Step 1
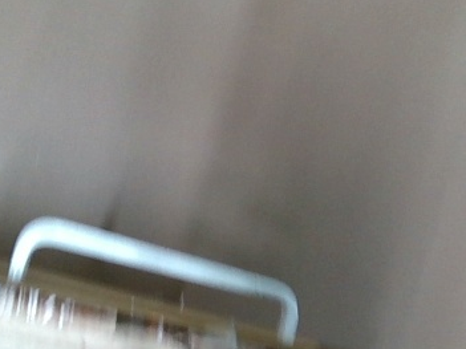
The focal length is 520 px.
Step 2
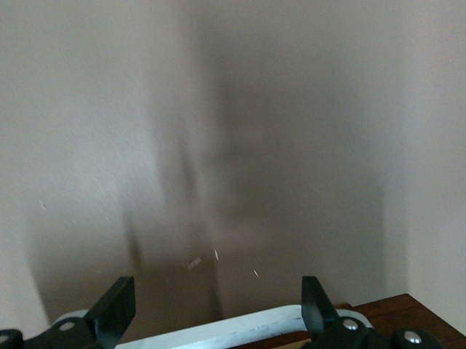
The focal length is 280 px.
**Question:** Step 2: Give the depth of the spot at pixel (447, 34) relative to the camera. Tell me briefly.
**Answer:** About 28.1 cm.

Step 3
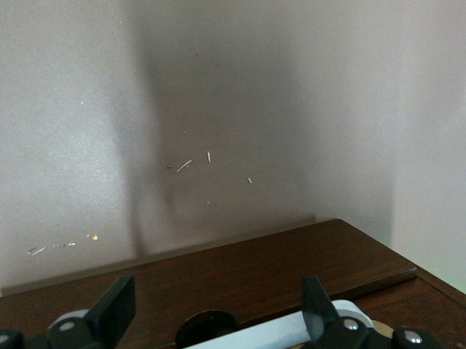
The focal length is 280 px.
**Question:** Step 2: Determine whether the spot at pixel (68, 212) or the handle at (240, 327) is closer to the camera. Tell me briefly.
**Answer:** The handle at (240, 327), by the look of it.

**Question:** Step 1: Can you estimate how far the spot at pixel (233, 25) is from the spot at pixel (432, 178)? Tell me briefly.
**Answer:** approx 23.5 cm

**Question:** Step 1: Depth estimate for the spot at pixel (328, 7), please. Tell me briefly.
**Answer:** Around 48.1 cm.

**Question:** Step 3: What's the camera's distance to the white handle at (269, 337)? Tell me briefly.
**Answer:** It's about 13.7 cm away.

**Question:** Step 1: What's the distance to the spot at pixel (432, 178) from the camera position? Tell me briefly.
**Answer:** 49.4 cm, roughly.

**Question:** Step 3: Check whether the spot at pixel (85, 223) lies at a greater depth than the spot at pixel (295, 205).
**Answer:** no

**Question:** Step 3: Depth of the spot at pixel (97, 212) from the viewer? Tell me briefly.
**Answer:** That's 24.3 cm.

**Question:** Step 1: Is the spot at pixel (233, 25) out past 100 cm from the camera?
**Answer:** no

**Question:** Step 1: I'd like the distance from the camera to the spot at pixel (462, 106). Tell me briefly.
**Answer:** Roughly 50.4 cm.

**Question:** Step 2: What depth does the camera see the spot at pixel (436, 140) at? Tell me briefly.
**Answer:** Estimated at 29.9 cm.

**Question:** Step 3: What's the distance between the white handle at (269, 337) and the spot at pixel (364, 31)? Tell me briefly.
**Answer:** It's about 28.2 cm.

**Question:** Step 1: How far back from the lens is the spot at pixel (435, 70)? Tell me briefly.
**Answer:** 49.9 cm or so.

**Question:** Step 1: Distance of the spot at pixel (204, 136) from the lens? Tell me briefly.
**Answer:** About 45.3 cm from the camera.

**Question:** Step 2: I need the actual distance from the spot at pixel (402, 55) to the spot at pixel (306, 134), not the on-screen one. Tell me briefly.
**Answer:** It's about 12.5 cm.

